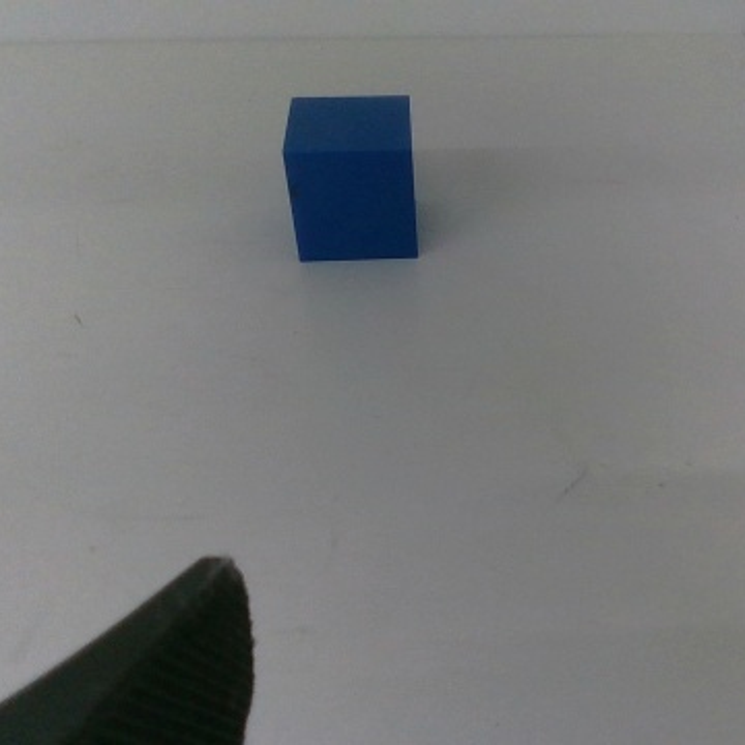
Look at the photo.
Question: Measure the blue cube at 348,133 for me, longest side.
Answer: My estimate is 6.9 cm.

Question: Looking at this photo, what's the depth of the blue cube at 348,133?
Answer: Maybe 37.8 cm.

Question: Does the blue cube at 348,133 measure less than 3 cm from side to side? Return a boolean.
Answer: False

